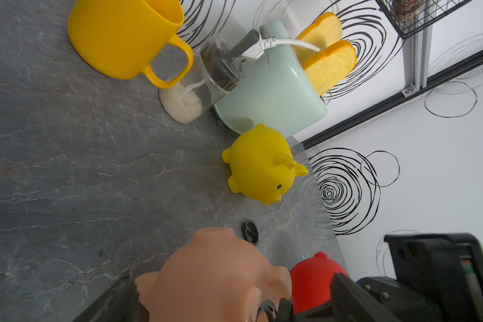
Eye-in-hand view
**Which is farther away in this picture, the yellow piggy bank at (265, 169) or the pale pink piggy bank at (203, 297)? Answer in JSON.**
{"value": "yellow piggy bank"}

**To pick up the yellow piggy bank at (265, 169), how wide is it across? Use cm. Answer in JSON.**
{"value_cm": 11.1}

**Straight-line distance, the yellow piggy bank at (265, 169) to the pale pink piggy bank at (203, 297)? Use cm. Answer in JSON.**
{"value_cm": 20.1}

